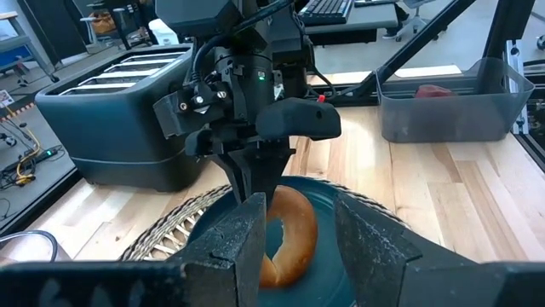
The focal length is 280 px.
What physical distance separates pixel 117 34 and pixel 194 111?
16.597 feet

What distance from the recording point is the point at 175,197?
1.404ft

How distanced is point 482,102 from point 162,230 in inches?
18.53

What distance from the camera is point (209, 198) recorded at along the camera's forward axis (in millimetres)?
406

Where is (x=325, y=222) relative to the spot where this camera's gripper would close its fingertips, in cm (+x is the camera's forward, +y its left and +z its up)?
(21.4, -4.9, -5.8)

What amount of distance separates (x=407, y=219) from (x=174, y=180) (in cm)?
32.9

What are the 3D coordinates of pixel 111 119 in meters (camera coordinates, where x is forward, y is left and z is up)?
(0.373, 0.222, 0.050)

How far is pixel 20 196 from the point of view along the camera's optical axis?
194.3cm

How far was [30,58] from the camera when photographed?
4033 millimetres

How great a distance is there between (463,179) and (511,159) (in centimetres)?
8.3

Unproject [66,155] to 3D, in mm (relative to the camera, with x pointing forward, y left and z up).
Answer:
(2325, 1773, 5)

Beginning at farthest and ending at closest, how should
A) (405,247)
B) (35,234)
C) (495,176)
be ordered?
(495,176), (35,234), (405,247)

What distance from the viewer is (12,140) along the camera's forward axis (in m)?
2.668

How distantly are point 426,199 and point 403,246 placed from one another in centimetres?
32.7

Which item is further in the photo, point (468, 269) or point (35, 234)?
point (35, 234)

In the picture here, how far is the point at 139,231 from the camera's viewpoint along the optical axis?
0.383 metres

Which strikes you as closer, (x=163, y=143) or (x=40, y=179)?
(x=163, y=143)

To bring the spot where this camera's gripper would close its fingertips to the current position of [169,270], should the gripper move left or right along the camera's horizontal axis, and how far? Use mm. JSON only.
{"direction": "left", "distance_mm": 24}

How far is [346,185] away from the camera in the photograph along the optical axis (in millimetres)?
389

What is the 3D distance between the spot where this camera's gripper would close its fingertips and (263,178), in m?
0.150

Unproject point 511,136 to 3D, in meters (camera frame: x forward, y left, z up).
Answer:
(0.415, -0.360, 0.031)

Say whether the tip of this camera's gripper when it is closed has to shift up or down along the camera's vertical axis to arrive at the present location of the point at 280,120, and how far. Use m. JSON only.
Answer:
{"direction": "up", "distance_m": 0.044}

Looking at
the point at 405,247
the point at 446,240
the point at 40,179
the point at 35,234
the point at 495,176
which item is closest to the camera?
the point at 405,247

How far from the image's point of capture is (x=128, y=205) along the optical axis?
1.411 feet

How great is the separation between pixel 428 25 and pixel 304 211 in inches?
15.81

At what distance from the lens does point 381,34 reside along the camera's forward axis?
0.874 m

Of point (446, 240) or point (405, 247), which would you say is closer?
point (405, 247)
